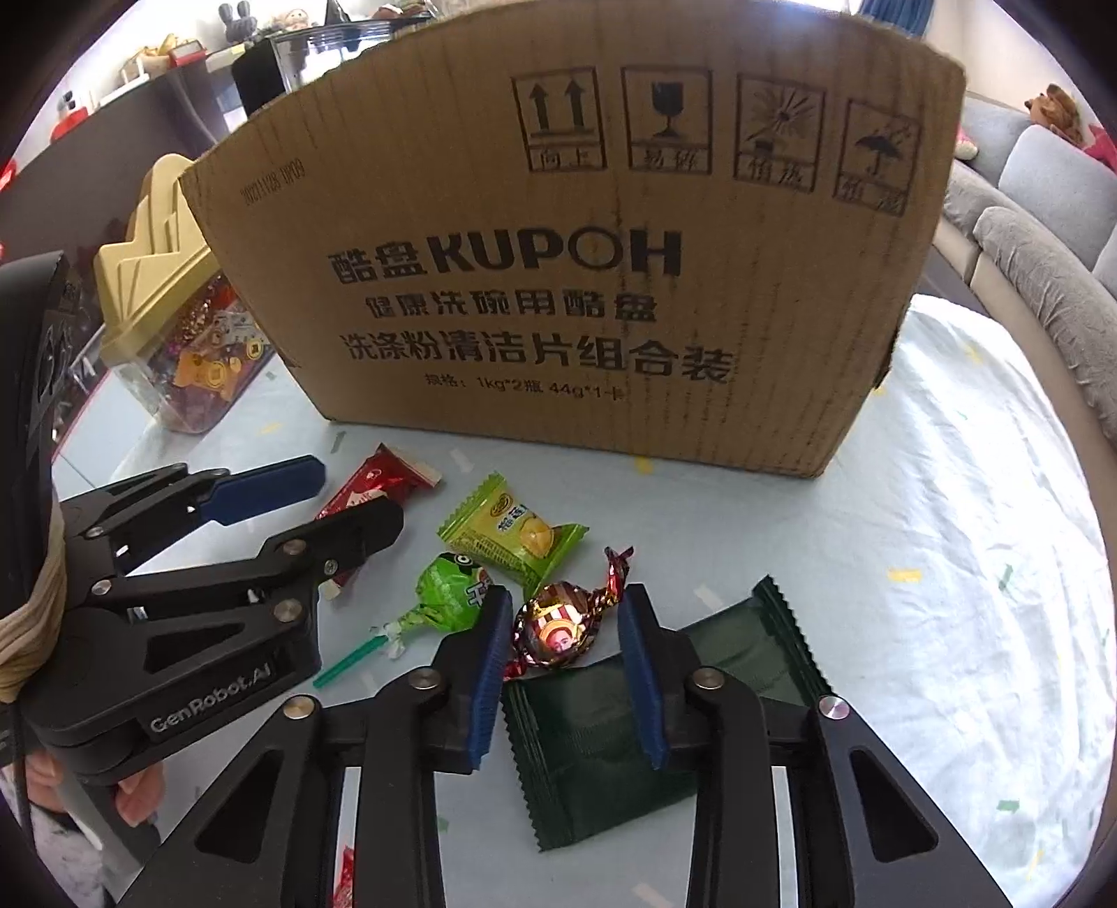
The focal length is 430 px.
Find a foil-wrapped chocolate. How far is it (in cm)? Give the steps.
Position in the image: (558, 625)
Edge pixels: (544, 587), (595, 638)
Size in pixels = sqrt((595 - 544)**2 + (638 - 587)**2) = 72 px
True size ~ 2.1 cm
Distance = focal length * true size / size in pixels = 430 * 2.1 / 72 = 12.5 cm
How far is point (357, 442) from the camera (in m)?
0.19
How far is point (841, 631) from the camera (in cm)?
11.3
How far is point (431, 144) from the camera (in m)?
0.07
